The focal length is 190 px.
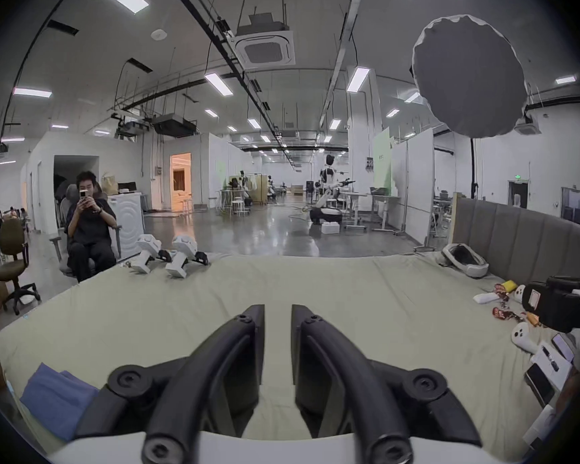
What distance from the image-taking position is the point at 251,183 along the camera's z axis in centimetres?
668.8

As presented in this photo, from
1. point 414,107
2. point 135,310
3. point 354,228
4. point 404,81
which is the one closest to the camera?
point 135,310

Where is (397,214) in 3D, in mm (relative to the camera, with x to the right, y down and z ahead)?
(2236, -335, 3563)

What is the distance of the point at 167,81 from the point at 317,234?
6.05m

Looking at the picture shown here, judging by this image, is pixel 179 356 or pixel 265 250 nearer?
pixel 179 356

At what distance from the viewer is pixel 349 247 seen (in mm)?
2766

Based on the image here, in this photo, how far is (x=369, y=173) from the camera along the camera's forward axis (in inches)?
214.27

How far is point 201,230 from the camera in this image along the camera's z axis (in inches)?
153.53

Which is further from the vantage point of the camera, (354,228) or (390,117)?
(390,117)

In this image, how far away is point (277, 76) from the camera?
509.0 cm

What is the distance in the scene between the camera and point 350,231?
3678 millimetres

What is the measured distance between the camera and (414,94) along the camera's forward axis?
4.63 metres

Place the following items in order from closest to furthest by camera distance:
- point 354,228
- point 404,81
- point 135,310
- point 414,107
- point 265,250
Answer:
point 135,310 < point 265,250 < point 354,228 < point 404,81 < point 414,107

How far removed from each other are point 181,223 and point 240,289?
4.74 meters

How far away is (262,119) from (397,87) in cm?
535.1

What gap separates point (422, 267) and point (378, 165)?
12.534 feet

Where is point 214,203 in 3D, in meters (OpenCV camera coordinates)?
(-2.776, -1.033, 6.655)

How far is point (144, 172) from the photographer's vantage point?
5641 mm

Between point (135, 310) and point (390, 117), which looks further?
point (390, 117)

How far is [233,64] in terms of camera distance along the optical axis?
2.90 m

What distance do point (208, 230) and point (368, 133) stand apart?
5.44 meters

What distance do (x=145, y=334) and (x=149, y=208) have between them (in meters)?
7.50

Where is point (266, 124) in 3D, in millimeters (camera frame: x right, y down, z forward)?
(-925, -4370, 6931)
